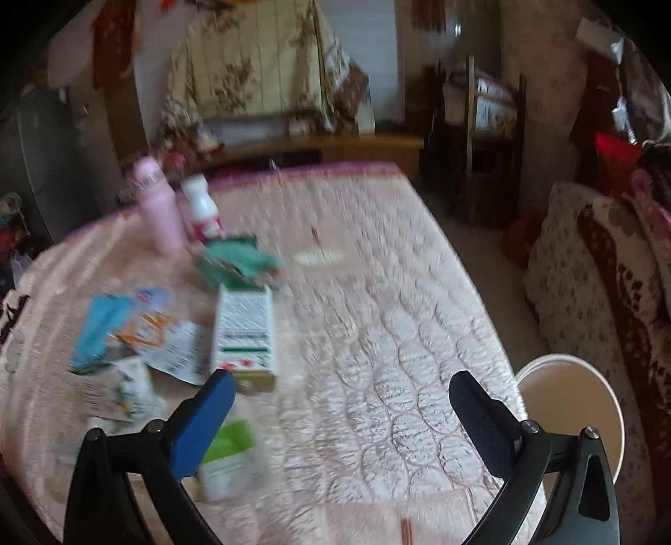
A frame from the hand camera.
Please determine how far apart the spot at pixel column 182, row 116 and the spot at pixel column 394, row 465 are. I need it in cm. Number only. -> 172.4
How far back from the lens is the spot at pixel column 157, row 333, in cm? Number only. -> 21.2
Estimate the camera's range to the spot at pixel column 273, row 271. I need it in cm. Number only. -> 27.4
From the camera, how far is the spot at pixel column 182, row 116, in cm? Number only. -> 100.8
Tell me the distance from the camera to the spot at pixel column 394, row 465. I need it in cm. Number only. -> 15.0
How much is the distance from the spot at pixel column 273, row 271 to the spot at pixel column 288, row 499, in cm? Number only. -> 22.1
